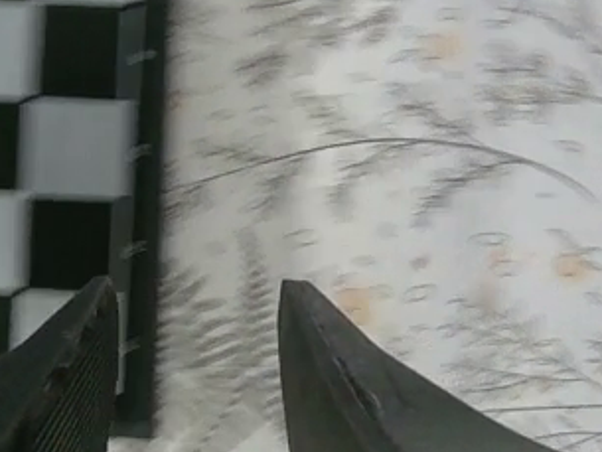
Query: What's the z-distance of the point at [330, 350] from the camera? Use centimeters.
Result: around 11 centimeters
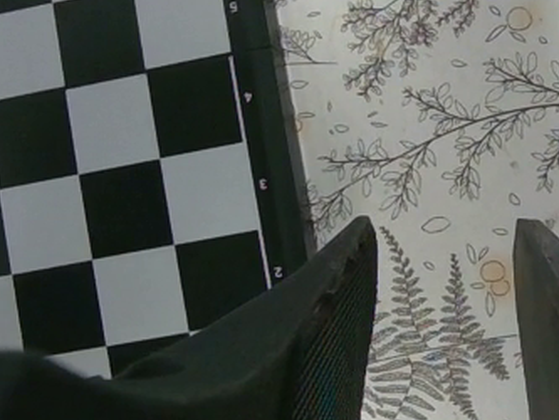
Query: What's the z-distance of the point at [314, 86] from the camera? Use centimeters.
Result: around 28 centimeters
